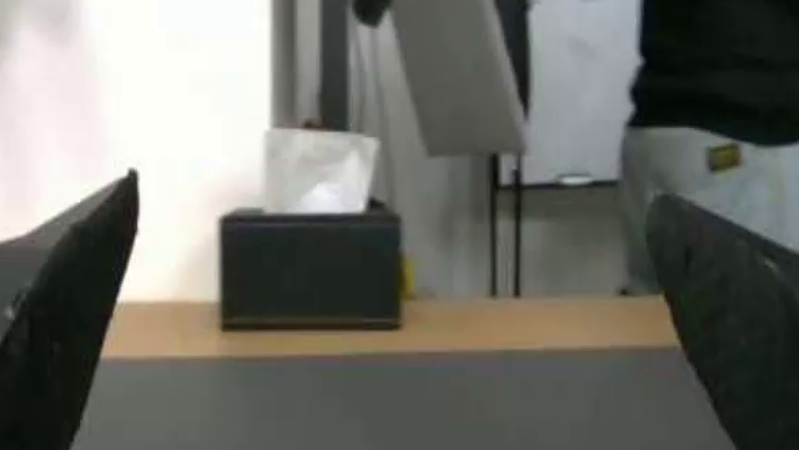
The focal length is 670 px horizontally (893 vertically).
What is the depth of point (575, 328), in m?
0.677
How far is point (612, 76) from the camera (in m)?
2.762
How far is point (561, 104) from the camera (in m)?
2.788
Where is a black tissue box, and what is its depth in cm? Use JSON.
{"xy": [294, 272], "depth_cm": 71.7}
